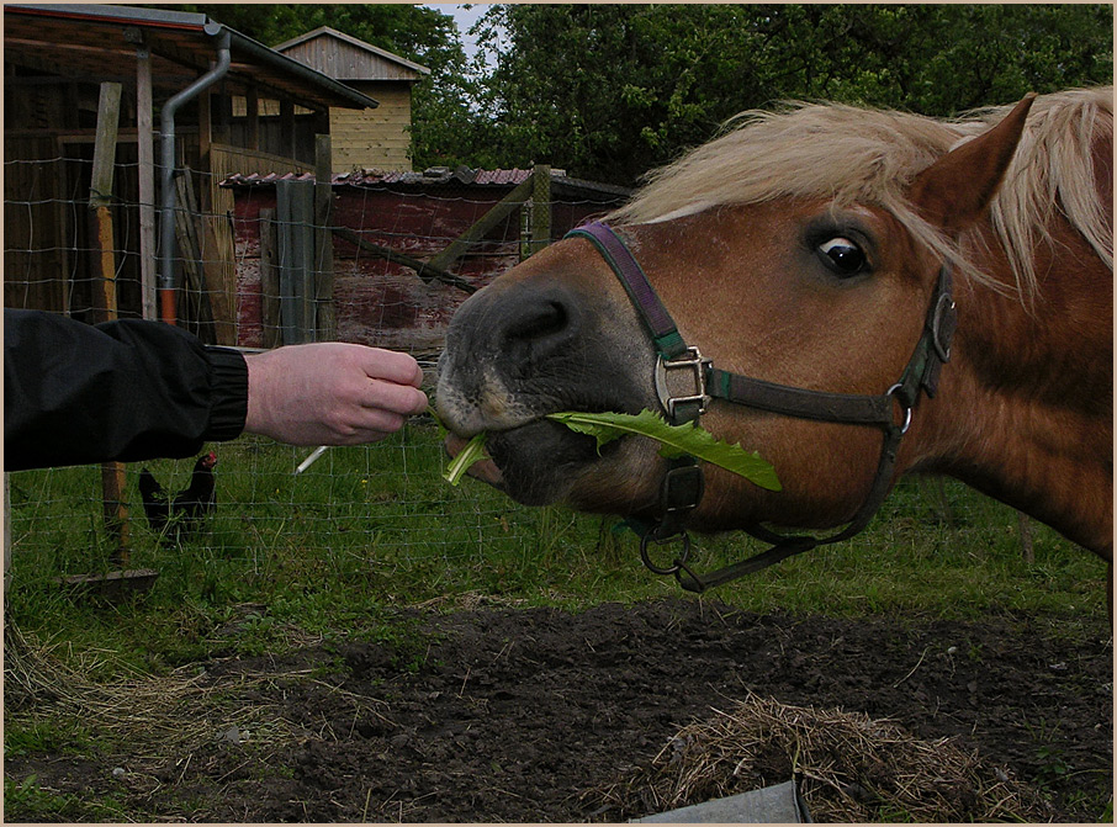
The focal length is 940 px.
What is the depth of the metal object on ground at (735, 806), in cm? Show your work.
Opposite edges: (630, 819), (810, 819)
Actual size ≈ 40.0 cm
Size in the image = 810 - 630 = 180 px
Depth = focal length * actual size / size in the image = 940 * 40.0 / 180 = 208.9 cm
